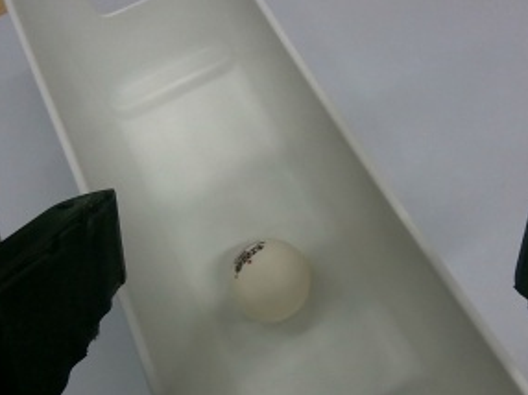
Tell me the width of the white ball in the real world. Tell me briefly.
38 millimeters, roughly.

